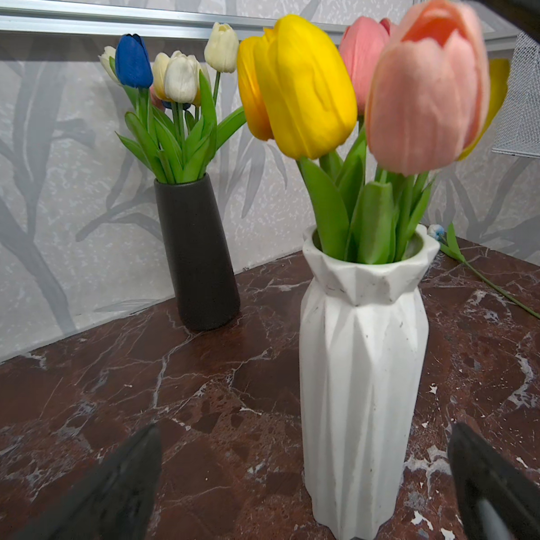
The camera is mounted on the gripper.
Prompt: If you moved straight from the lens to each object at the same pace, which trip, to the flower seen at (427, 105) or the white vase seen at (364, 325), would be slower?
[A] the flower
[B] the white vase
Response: B

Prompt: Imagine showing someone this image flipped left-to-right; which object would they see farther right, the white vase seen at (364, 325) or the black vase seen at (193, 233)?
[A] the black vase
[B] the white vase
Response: A

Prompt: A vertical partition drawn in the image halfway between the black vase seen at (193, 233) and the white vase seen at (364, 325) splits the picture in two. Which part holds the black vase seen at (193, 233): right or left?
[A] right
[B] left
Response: B

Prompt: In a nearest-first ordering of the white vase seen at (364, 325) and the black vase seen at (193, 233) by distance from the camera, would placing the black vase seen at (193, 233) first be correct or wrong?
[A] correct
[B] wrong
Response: B

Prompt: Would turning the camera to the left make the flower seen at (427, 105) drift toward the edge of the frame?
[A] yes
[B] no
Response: A

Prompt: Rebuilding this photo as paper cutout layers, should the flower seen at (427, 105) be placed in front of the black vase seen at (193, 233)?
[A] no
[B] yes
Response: B

